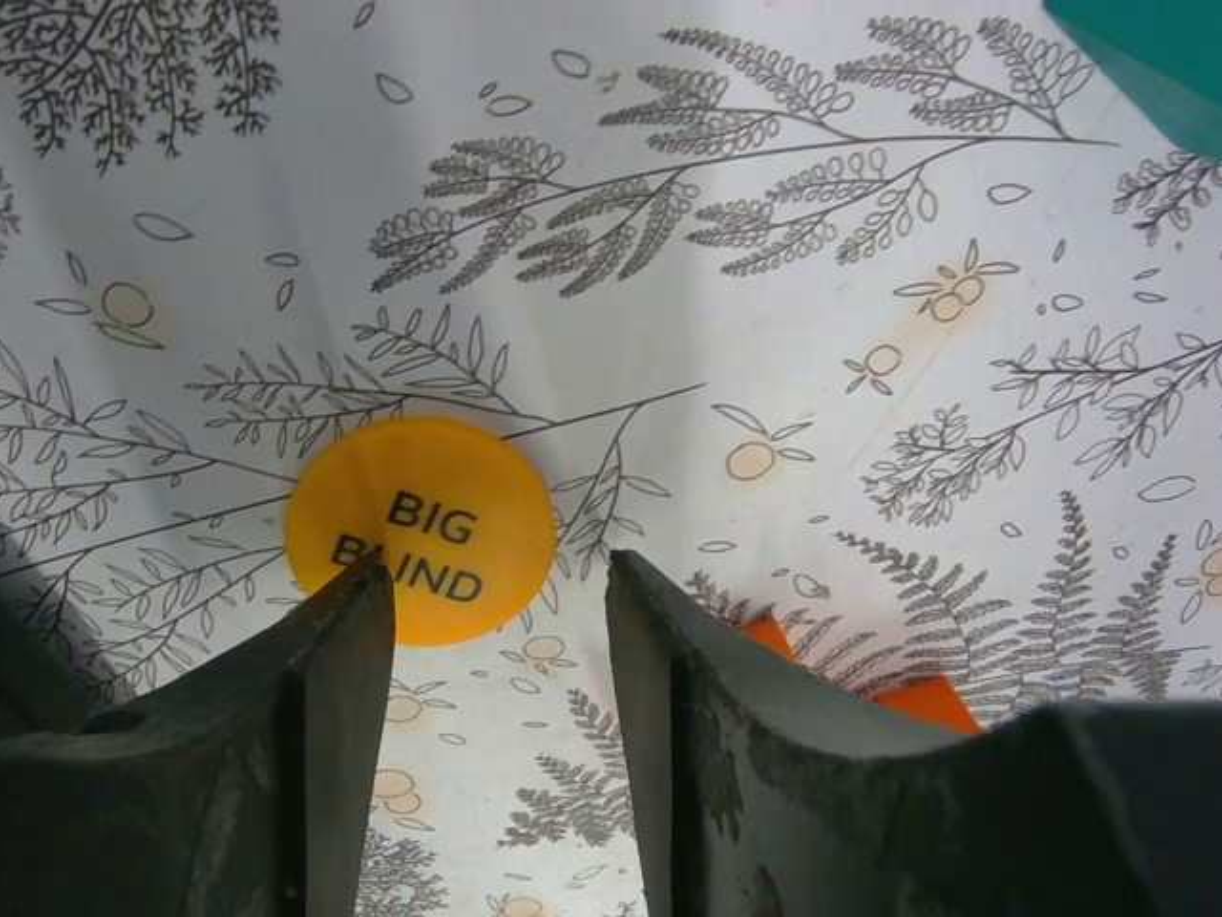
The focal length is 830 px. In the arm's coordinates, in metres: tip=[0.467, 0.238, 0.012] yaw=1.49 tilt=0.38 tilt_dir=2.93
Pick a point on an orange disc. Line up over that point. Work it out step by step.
Orange disc: pixel (421, 488)
Where the gripper would land: (499, 560)
Offset right in the picture ≈ -0.013 m
Offset up in the picture ≈ 0.016 m
Picture right, in the arm's axes = (cos(yaw), sin(yaw)) = (cos(1.49), sin(1.49)) = (0.081, 0.997)
Picture up, in the arm's axes = (-sin(yaw), cos(yaw)) = (-0.997, 0.081)
Move = offset right * picture right + offset up * picture up = -0.013 * (0.081, 0.997) + 0.016 * (-0.997, 0.081) = (-0.017, -0.012) m
Target = tip + move = (0.467, 0.238) + (-0.017, -0.012) = (0.450, 0.226) m
Length of the move = sqrt((-0.017)^2 + (-0.012)^2) = 0.021 m
Lined up before the move (within 0.02 m)? 0.021 >= 0.02, so no
